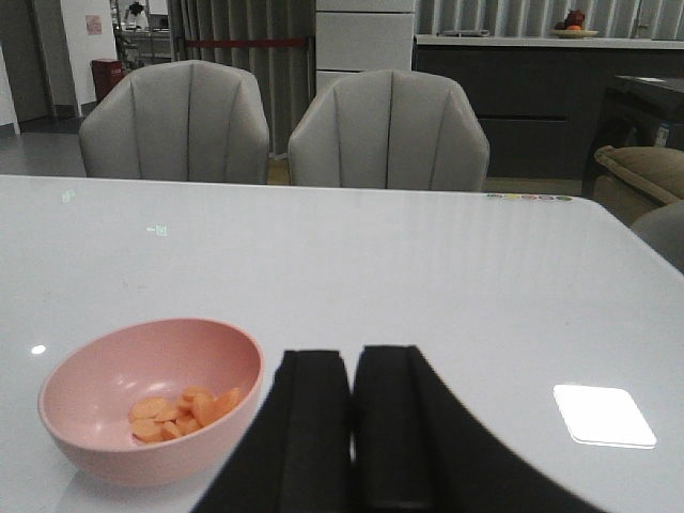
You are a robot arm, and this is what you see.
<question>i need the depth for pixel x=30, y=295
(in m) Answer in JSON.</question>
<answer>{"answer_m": 0.545}</answer>
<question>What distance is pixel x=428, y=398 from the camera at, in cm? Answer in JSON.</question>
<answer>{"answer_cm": 9.2}</answer>
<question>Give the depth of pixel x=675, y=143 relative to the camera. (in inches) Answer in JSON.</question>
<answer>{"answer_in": 56.7}</answer>
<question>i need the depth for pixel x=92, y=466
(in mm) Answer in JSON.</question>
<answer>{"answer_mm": 287}</answer>
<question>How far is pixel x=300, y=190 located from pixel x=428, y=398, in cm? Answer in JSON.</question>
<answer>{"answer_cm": 81.6}</answer>
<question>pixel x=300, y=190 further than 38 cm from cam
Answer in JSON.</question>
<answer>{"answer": true}</answer>
